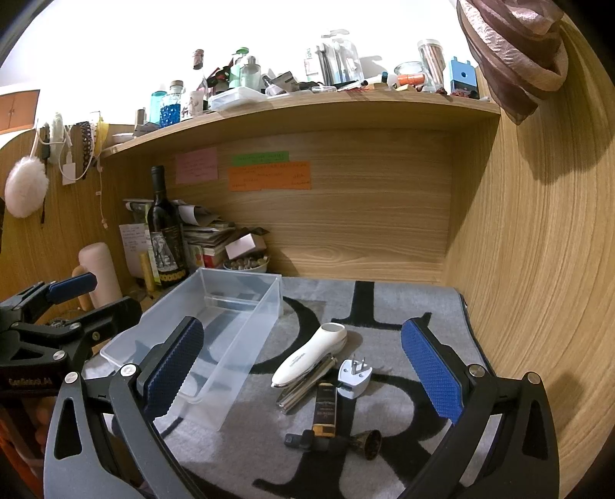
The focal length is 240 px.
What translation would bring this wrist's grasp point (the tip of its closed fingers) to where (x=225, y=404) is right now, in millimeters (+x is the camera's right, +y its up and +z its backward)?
(-83, -126, -83)

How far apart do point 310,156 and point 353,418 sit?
48.5 cm

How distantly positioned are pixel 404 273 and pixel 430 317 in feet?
0.569

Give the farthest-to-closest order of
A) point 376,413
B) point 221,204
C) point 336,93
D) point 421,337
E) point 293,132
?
point 221,204, point 293,132, point 336,93, point 376,413, point 421,337

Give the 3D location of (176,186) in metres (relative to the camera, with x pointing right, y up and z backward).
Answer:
(-0.358, 0.197, -0.596)

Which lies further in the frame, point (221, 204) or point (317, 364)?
point (221, 204)

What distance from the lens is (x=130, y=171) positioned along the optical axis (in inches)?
19.31

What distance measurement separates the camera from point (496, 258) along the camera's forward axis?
25.3 cm

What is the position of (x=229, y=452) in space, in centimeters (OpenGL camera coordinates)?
(-7.2, -19.9, -16.8)

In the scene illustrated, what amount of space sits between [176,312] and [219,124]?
1.027ft

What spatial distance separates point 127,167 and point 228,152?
290mm

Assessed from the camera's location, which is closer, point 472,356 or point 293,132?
point 472,356

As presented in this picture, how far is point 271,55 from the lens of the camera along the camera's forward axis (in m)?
0.398

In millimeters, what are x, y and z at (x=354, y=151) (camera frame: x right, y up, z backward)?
(114, 219, -463)

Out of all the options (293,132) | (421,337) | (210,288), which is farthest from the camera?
(293,132)

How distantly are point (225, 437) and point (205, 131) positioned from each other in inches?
17.99

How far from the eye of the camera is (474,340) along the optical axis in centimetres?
28.3

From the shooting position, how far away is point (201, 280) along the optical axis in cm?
41.9

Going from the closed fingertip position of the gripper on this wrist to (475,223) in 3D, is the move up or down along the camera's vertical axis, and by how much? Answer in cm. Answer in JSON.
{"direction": "up", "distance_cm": 8.9}

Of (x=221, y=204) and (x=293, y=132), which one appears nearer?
(x=293, y=132)

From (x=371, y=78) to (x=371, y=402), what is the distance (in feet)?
1.348

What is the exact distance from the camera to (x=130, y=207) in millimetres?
477

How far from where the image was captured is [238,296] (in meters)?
0.422

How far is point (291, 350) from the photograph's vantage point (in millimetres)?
325

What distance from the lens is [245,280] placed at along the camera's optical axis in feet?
1.322

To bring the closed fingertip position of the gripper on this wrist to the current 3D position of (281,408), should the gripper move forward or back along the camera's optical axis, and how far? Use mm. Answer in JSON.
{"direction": "forward", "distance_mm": 96}

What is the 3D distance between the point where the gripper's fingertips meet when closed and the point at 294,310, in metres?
0.302
